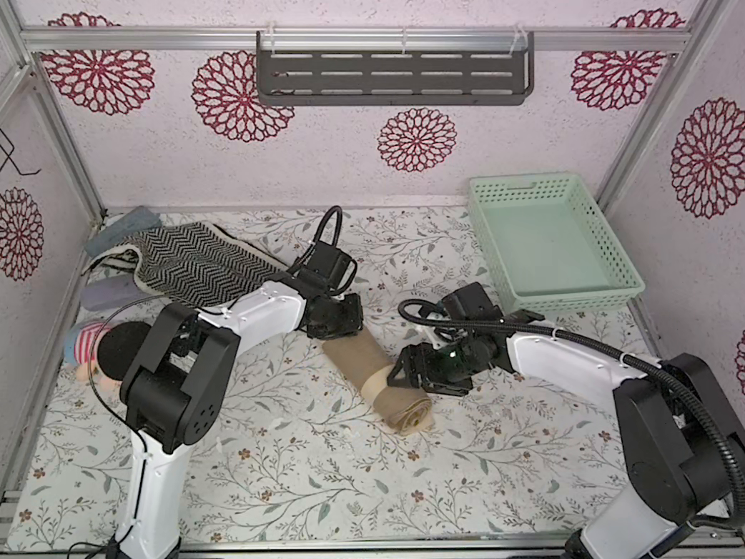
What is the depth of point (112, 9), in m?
0.918
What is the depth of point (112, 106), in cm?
106.6
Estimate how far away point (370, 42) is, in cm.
94.6
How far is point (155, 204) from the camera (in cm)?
127.3
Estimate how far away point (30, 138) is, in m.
1.022
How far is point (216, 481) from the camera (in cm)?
85.3
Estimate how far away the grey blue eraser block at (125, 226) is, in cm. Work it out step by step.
Real size: about 14.6 cm
Opposite edges: (94, 240), (156, 212)
Apparent size = sqrt((156 - 94)^2 + (240 - 212)^2) = 68 px
Focal length: about 530 px
Depth = focal length * real size / apparent size = 530 * 14.6 / 68 = 113.8 cm
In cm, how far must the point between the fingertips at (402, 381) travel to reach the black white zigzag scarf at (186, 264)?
48.0
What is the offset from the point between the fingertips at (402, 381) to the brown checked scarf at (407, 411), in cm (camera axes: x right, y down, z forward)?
-0.1, 3.4, -6.0
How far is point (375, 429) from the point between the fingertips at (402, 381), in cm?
9.3
